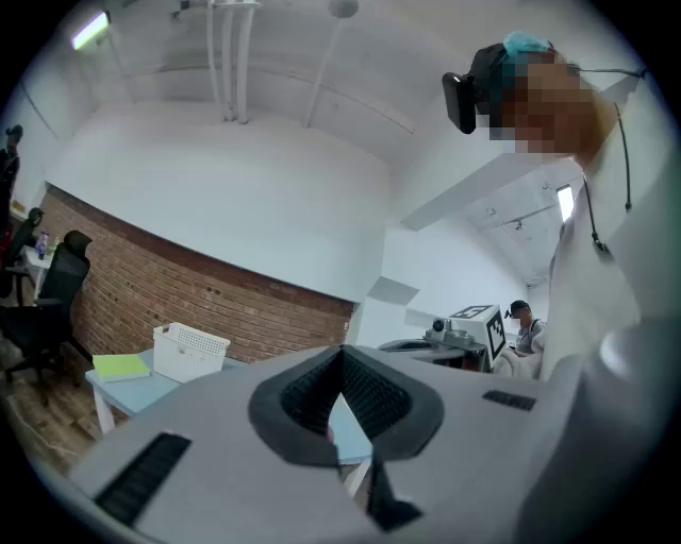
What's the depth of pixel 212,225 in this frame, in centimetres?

approximately 94.6 centimetres

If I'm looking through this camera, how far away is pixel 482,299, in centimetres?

approximately 188.1 centimetres

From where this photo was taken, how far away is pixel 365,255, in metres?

approximately 1.321 metres

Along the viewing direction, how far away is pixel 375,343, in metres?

approximately 1.137 metres

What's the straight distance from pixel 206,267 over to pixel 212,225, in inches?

approximately 12.3 inches

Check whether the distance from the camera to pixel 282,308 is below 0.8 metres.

no

